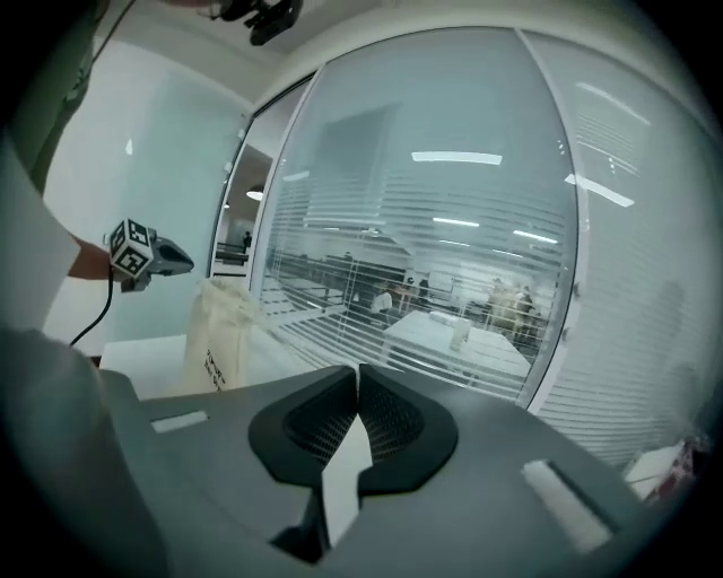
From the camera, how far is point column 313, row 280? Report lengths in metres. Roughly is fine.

0.53 m

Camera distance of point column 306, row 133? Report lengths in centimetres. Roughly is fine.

53 cm

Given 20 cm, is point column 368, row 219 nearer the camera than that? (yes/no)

No

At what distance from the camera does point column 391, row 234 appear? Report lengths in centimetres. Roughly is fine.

41 cm

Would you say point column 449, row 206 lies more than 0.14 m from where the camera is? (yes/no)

Yes

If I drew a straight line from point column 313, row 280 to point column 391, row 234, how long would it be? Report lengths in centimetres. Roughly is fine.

28 cm

